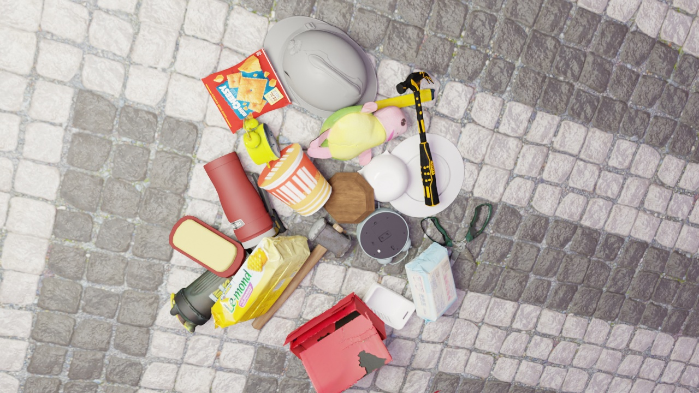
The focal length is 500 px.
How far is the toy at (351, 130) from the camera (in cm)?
109.2
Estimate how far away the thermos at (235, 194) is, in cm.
108.9
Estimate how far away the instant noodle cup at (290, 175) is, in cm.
110.1
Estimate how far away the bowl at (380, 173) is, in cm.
116.2
